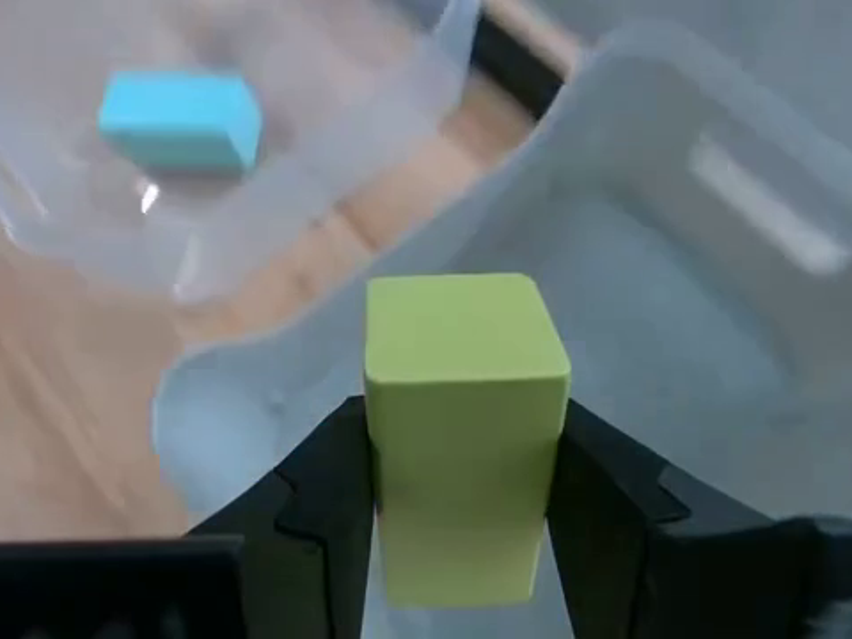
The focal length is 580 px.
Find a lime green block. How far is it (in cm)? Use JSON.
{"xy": [467, 361], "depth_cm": 8.3}
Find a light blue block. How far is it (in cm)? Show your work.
Location: (180, 118)
Edges: (98, 118), (261, 123)
Size in the image = √((261 - 98)² + (123 - 118)²) = 163 px
Physical size ≈ 6.9 cm
Distance = focal length · physical size / size in the image = 580 · 6.9 / 163 = 24.6 cm
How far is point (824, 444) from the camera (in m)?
0.18
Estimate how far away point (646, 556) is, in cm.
6.1
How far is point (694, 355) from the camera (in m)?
0.23
